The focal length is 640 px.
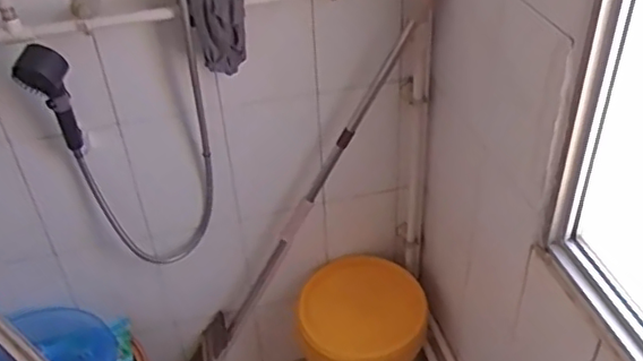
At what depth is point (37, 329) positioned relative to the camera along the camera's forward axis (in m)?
1.360

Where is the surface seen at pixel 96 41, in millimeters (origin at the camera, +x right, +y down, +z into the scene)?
(-331, -206, 964)

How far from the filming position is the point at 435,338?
160.3 cm

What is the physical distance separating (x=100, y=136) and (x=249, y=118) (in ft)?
0.899

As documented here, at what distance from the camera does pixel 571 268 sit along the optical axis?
1005 millimetres

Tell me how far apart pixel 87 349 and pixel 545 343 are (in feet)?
3.107

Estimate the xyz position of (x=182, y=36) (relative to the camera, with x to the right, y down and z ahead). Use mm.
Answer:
(-222, -231, 1041)

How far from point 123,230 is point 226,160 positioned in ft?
0.809

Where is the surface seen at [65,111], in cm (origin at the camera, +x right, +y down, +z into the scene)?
(-40.7, -11.0, 104.1)

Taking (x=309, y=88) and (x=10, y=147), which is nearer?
(x=10, y=147)

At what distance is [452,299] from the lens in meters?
1.515

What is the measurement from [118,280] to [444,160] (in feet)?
2.446

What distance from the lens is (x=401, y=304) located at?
4.511 feet

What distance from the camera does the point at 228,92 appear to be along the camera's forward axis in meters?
1.173

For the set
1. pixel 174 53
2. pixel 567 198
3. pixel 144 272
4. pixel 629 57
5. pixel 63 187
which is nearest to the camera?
pixel 629 57

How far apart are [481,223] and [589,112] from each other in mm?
583

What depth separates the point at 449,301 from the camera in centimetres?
152.2

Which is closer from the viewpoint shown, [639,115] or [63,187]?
[639,115]

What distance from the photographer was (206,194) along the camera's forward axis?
131.6 cm

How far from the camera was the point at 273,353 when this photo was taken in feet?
5.448

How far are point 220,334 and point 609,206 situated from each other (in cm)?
95.3

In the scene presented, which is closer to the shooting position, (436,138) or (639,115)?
(639,115)

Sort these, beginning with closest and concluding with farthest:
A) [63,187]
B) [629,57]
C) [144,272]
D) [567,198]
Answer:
[629,57]
[567,198]
[63,187]
[144,272]
